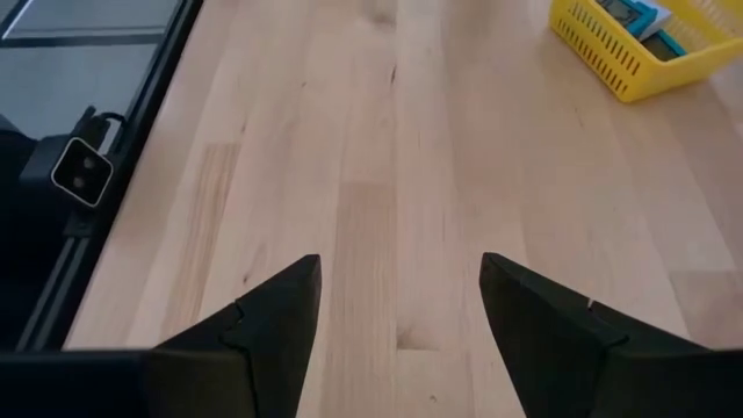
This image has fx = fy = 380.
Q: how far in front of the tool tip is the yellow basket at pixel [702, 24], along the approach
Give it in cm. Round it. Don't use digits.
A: Twenty-eight centimetres
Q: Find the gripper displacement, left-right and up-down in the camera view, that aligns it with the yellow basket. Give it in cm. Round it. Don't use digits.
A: Right twenty-nine centimetres / up nine centimetres
